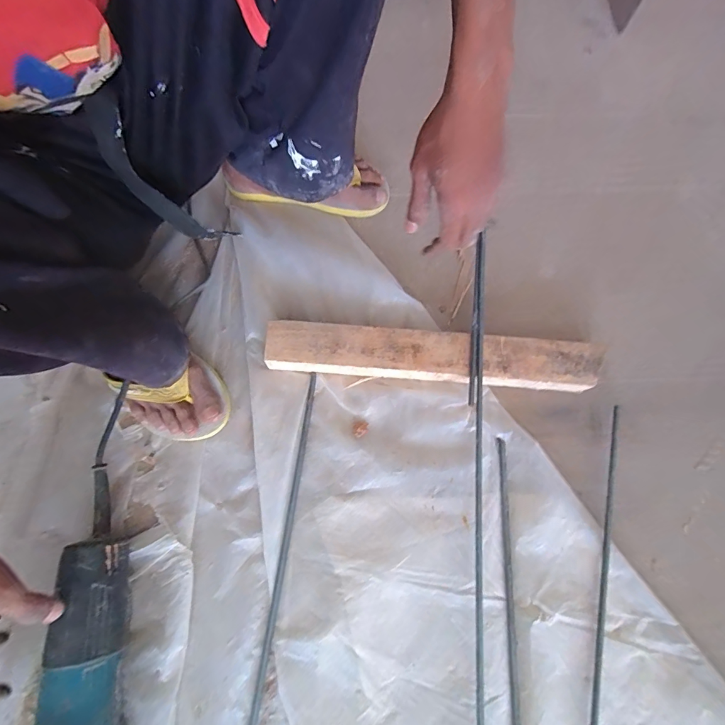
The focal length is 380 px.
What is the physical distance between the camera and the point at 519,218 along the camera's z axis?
1.845 ft

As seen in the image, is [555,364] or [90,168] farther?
[555,364]

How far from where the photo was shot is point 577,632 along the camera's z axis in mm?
390

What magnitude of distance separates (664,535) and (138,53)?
67.2 cm

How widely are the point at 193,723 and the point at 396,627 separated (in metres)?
0.210

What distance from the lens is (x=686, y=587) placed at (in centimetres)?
41.7

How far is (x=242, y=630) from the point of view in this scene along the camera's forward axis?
386 millimetres

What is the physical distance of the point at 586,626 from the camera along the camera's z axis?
39.2 centimetres

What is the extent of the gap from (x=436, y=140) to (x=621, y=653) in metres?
0.516

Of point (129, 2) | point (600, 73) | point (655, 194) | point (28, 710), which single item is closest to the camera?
point (129, 2)

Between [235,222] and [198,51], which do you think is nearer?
[198,51]

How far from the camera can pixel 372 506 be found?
0.420 meters

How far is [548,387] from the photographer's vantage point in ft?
1.534

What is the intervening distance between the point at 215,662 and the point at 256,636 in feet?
0.136

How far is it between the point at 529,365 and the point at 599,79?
54.3 cm

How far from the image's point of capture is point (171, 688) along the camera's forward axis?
37.0cm

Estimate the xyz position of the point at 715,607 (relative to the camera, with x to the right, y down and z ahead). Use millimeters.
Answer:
(379, 263, 408)

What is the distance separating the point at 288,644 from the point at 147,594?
0.156 meters

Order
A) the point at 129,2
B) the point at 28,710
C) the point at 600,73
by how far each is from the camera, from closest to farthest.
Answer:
the point at 129,2 < the point at 28,710 < the point at 600,73

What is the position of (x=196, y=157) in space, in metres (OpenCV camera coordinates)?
(-0.159, -0.197, 0.364)

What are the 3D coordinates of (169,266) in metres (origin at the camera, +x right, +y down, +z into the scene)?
(-0.258, -0.129, 0.509)

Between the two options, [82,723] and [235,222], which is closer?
[82,723]

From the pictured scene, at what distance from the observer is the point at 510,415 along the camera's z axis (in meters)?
0.464
